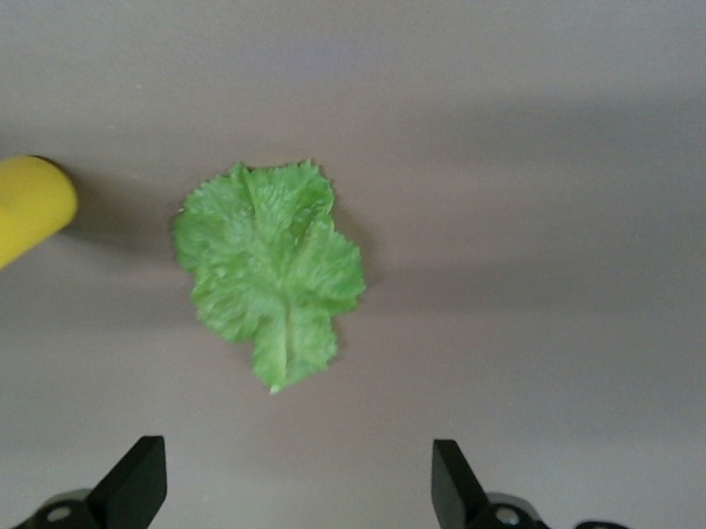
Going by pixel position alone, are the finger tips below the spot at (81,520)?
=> No
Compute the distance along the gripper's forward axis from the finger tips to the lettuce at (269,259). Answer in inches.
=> Approx. 5.0 in
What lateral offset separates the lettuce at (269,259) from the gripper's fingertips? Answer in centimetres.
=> 2.7 cm left
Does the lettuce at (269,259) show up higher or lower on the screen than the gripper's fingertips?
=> Higher
